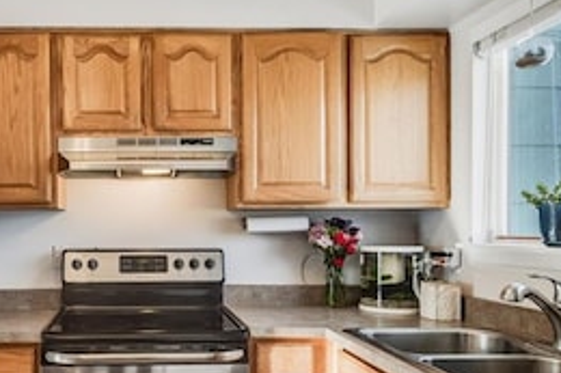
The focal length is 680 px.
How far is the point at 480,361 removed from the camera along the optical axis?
221 centimetres

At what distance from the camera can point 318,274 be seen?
3.30 m

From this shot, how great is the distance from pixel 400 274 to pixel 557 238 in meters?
0.97

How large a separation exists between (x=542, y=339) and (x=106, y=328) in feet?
4.88

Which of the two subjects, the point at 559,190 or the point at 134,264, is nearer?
the point at 559,190

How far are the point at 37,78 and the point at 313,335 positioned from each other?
1526 mm

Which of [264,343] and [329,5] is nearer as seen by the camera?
[264,343]

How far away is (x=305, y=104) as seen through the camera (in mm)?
3005

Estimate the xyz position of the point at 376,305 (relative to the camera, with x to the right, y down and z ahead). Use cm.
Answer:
(39, 52, 309)

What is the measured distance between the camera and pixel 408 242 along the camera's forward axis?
342cm

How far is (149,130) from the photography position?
2.85 metres

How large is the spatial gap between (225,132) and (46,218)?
0.93 meters

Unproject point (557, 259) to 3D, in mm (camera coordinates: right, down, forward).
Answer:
(844, 239, 2377)

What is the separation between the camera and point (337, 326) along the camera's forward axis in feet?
8.64

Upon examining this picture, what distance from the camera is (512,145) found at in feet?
9.56

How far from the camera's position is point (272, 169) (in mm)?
2958

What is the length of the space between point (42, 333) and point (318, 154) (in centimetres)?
137

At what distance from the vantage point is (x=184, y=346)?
2434 mm

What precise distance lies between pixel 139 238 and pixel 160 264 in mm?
172

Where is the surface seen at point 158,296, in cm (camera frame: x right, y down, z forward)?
(-56, 50, 303)
